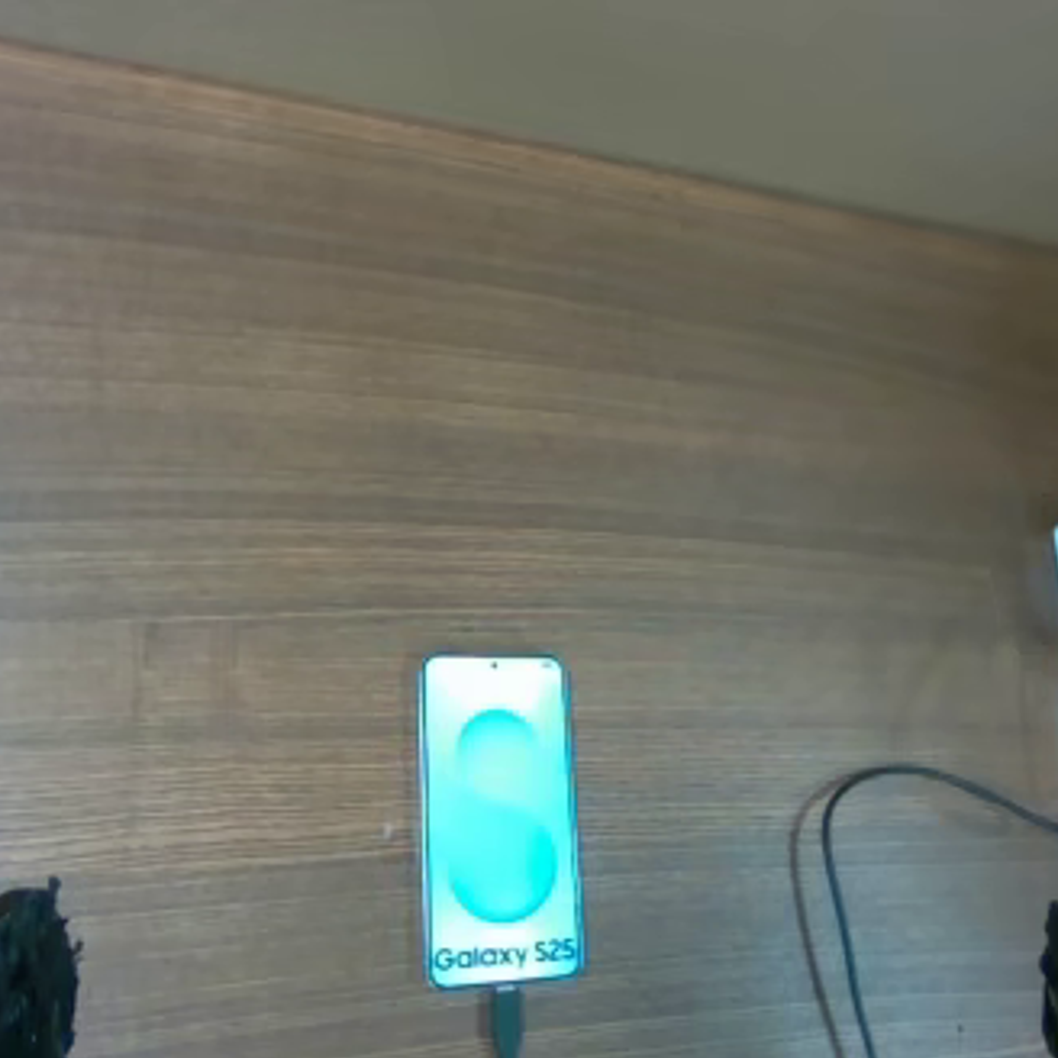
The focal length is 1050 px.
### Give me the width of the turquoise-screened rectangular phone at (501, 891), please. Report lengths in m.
I'd estimate 0.070 m.

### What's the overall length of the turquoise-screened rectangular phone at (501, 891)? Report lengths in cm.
Best guess, 14.4 cm.

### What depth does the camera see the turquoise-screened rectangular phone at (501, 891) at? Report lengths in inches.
Approximately 18.2 in.

